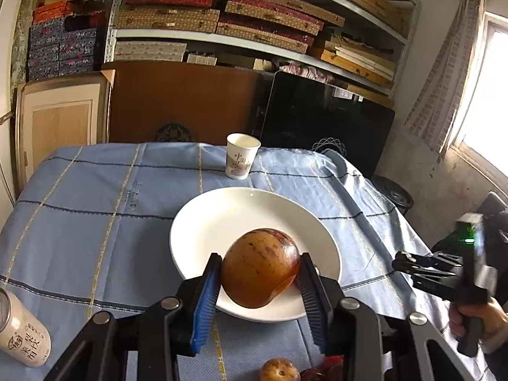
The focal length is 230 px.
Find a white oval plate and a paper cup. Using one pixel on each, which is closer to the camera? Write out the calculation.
White oval plate: pixel (215, 218), depth: about 38.0 cm
Paper cup: pixel (242, 146), depth: about 46.7 cm
Comparison: 38.0 < 46.7
Closer: white oval plate
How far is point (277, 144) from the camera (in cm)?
133.1
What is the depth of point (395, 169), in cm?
156.5
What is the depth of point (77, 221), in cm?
29.7
